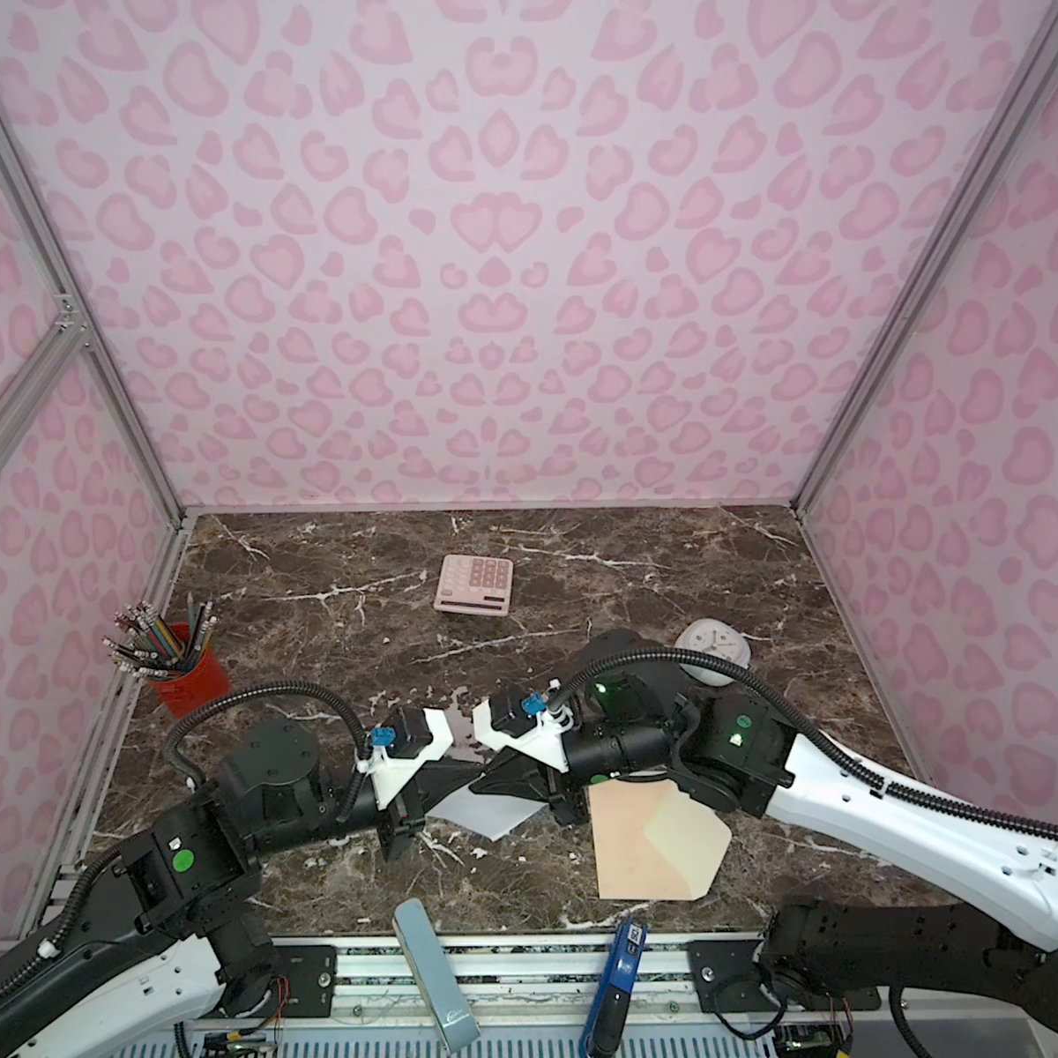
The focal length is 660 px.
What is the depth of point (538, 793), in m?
0.616
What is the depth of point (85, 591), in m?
1.005
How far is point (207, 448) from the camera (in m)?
1.171
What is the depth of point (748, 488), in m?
1.254
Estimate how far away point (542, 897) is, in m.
0.810
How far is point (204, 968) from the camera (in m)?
0.623
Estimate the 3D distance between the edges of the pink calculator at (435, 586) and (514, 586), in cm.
13.0
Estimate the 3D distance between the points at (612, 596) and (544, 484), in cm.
26.4
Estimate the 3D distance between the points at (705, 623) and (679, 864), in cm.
36.6
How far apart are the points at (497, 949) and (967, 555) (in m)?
0.804
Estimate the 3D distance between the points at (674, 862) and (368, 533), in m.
0.716
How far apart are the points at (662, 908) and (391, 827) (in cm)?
45.3
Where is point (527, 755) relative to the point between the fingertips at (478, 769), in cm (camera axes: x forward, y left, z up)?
-6.0, -3.9, 3.0
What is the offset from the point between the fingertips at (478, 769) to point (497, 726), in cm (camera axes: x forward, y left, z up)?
-8.0, -1.3, 6.0
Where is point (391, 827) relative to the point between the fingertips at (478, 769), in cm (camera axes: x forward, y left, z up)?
-8.0, 7.3, -2.2
